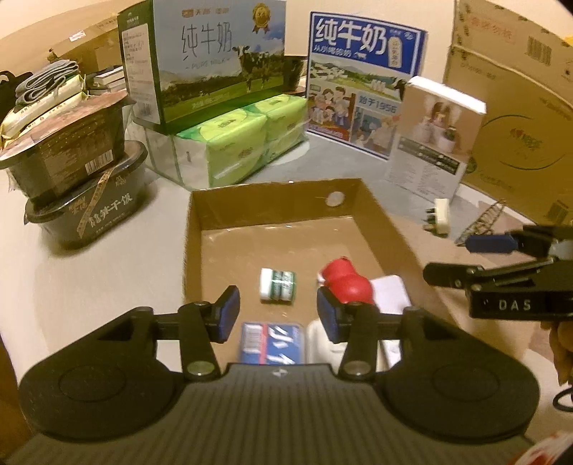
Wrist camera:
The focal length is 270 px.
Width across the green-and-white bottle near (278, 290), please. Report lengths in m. roughly 0.033 metres
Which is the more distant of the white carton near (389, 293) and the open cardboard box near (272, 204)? The open cardboard box lies farther out.
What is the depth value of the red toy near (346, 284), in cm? 23.6 centimetres, roughly.
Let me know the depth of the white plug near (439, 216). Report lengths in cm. 33.0 centimetres or so.
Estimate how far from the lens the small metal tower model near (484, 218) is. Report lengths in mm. Roughly 337 millimetres from the viewpoint.
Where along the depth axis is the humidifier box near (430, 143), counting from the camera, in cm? About 35.7 centimetres from the camera.
